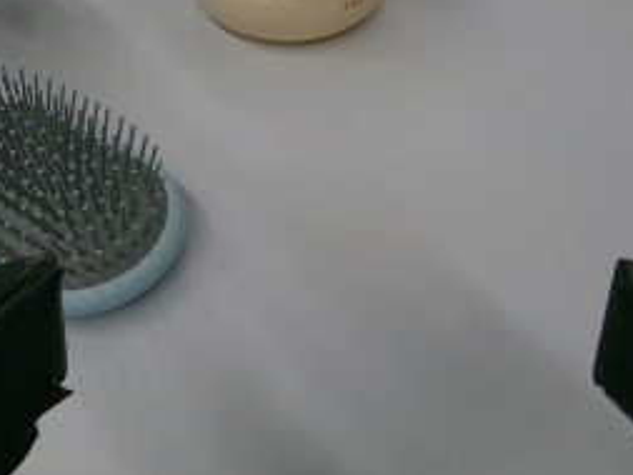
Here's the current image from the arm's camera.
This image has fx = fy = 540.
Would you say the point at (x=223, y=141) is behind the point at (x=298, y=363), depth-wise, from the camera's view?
yep
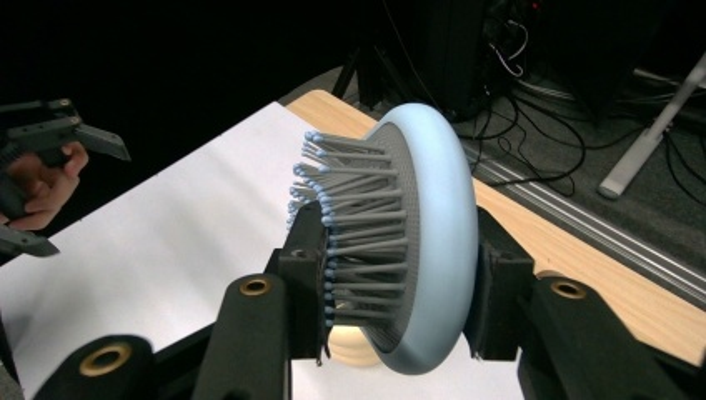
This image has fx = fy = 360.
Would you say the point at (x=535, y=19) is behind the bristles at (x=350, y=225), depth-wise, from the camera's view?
yep
